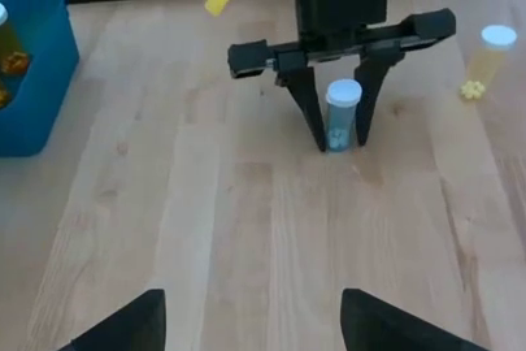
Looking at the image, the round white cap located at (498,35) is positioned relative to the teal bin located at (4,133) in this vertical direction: up.
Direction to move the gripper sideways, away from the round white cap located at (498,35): left.
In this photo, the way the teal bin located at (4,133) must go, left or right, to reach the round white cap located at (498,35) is right.
